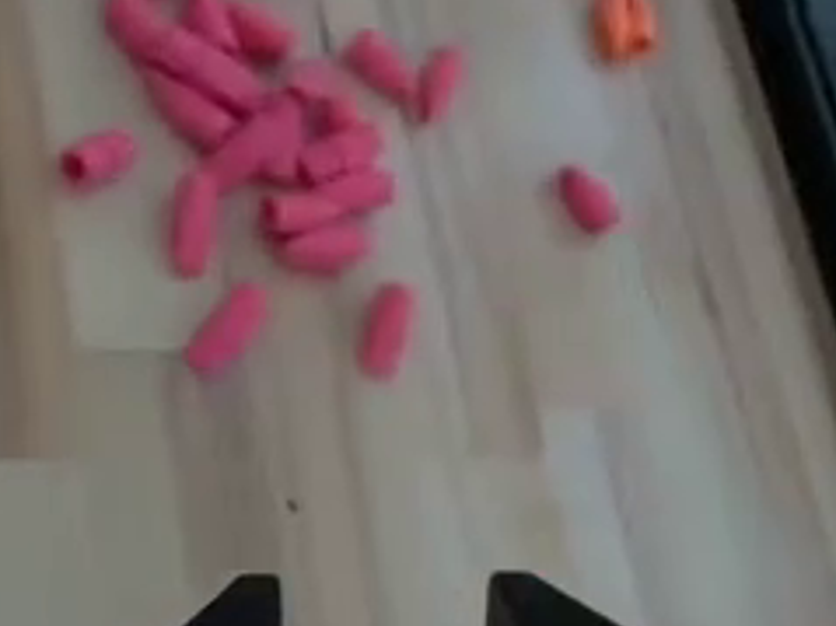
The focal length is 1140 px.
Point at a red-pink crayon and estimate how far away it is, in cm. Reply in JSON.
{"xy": [222, 340], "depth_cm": 28.3}
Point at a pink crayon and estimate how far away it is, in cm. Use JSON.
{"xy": [99, 159], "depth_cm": 27.6}
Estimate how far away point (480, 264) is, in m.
0.341
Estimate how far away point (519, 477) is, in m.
0.322
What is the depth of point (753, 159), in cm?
42.7
